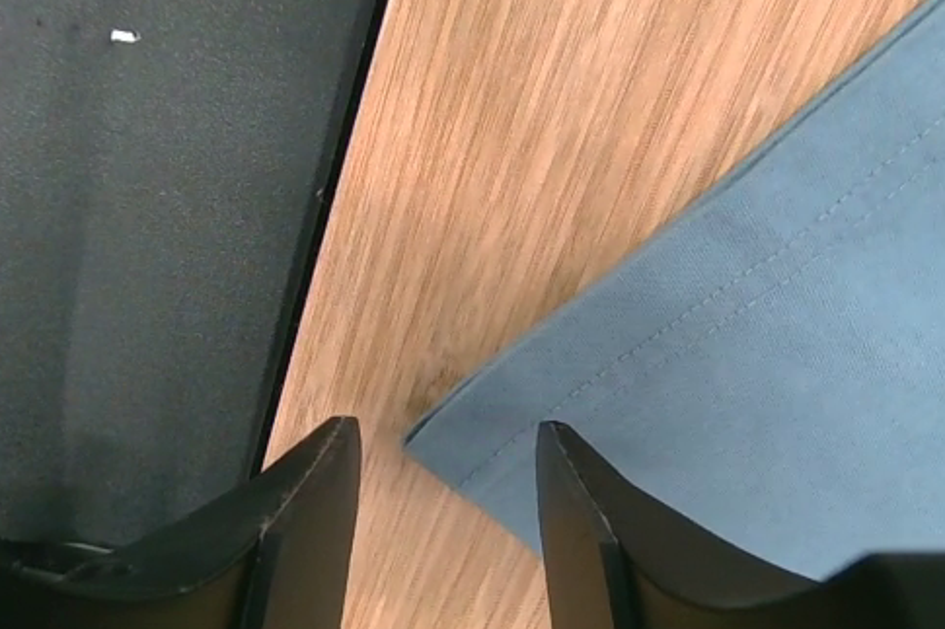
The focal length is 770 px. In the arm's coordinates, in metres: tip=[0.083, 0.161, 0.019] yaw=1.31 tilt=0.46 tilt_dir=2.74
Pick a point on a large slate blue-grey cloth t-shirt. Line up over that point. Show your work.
Large slate blue-grey cloth t-shirt: at (829, 365)
Spot straight below the gripper: (439, 409)
Error right in the image ≈ 0.082 m
Error up in the image ≈ 0.010 m
Image right, in the arm's axes = (cos(yaw), sin(yaw)) = (cos(1.31), sin(1.31)) = (0.258, 0.966)
Image up, in the arm's axes = (-sin(yaw), cos(yaw)) = (-0.966, 0.258)
Move = error right · image right + error up · image up = 0.082 · (0.258, 0.966) + 0.010 · (-0.966, 0.258) = (0.011, 0.082) m
New position = tip + move = (0.083, 0.161) + (0.011, 0.082) = (0.094, 0.243) m
Distance to move = √(0.011² + 0.082²) = 0.083 m
Lined up before moving (within 0.02 m)? 0.083 ≥ 0.02, so no
